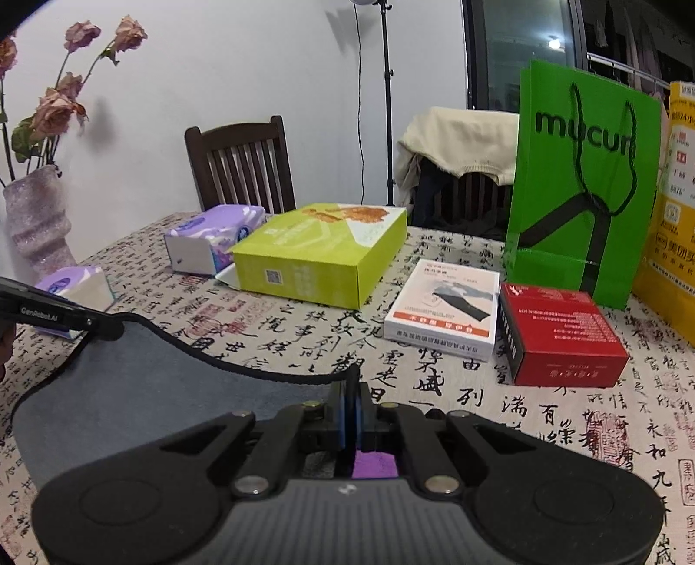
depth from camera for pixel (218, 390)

I'd say 21.7cm.

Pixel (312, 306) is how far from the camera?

Around 34.0cm.

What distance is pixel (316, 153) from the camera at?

The camera is 130.7cm from pixel (316, 153).

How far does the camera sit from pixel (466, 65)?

Somewhere near 124.0cm.

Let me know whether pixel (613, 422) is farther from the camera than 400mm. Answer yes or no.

no

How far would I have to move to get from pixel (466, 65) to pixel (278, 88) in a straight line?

Approximately 102.3cm.

